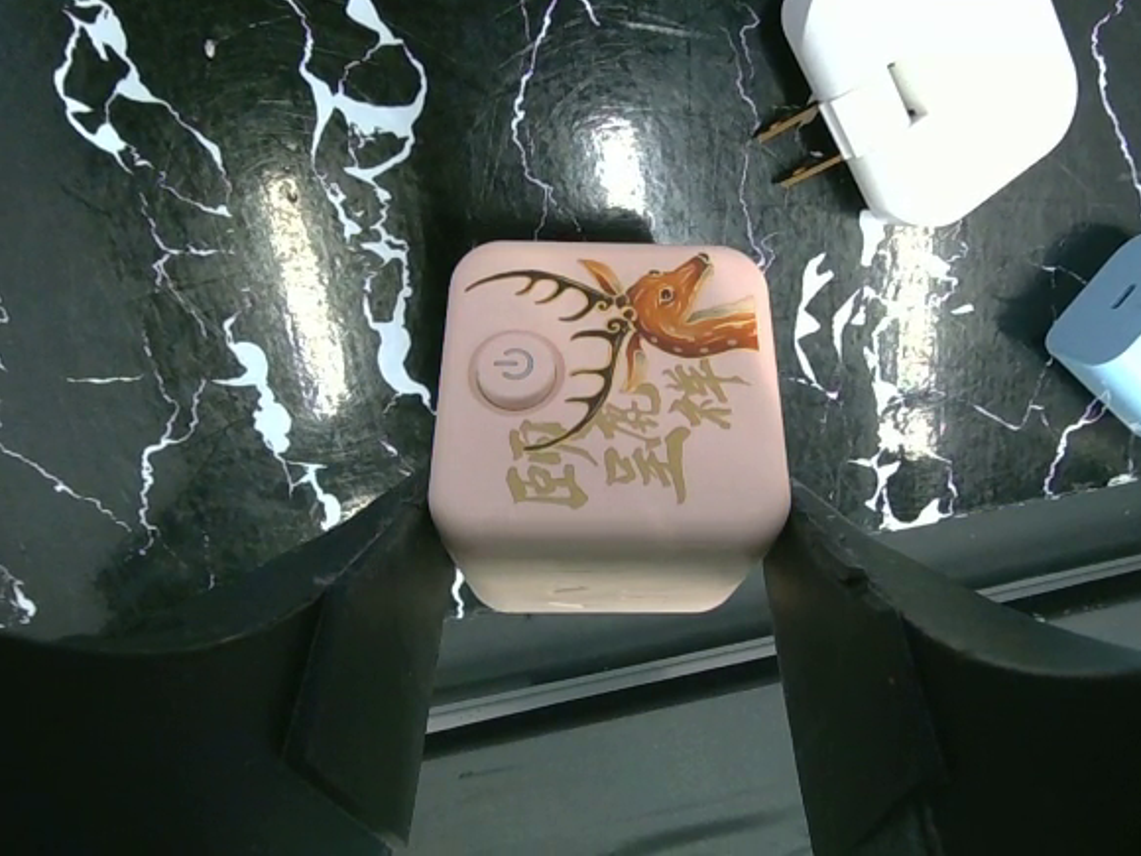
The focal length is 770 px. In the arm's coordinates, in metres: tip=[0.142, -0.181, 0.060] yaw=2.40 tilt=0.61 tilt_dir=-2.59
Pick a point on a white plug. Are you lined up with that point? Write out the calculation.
White plug: at (923, 30)
Going straight down, the gripper lands at: (612, 490)
Gap right in the image ≈ 0.073 m
Gap up in the image ≈ 0.090 m
Image right, in the arm's axes = (cos(yaw), sin(yaw)) = (cos(2.40), sin(2.40)) = (-0.737, 0.675)
Image up, in the arm's axes = (-sin(yaw), cos(yaw)) = (-0.675, -0.737)
Move = gap right * image right + gap up * image up = 0.073 * (-0.737, 0.675) + 0.090 * (-0.675, -0.737) = (-0.115, -0.017) m
Goal = tip + move = (0.142, -0.181) + (-0.115, -0.017) = (0.027, -0.198) m
Distance to move = sqrt((-0.115)^2 + (-0.017)^2) = 0.116 m
Lined up (within 0.02 m)? 0.116 >= 0.02, so no
